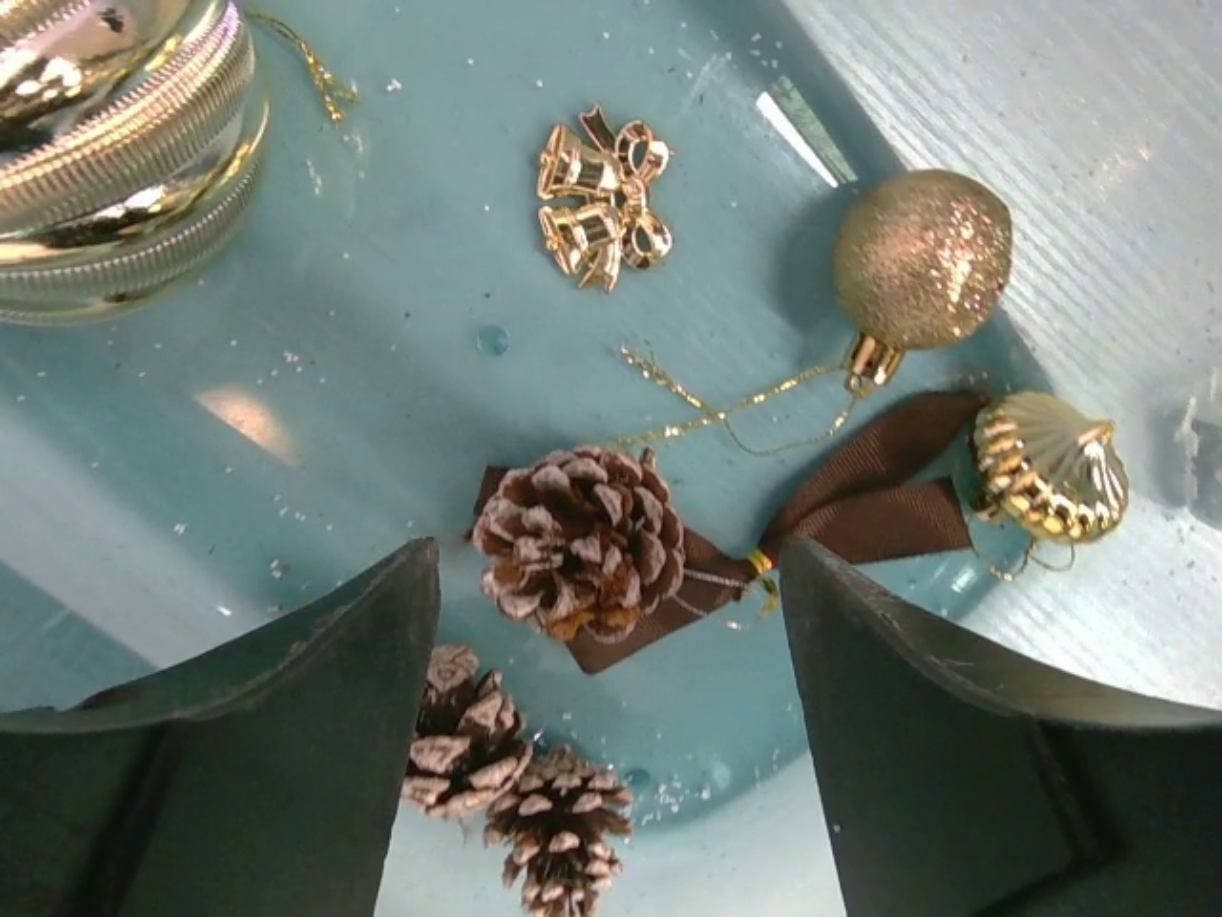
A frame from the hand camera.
[request] Would a gripper nudging the gold ball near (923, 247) straight to the image's closest side edge push it left or right?
Options: right | left
[reply] right
[request] Is a leftward sweep from the image centre the one that risks meeting the gold ball?
Options: yes | no
[reply] no
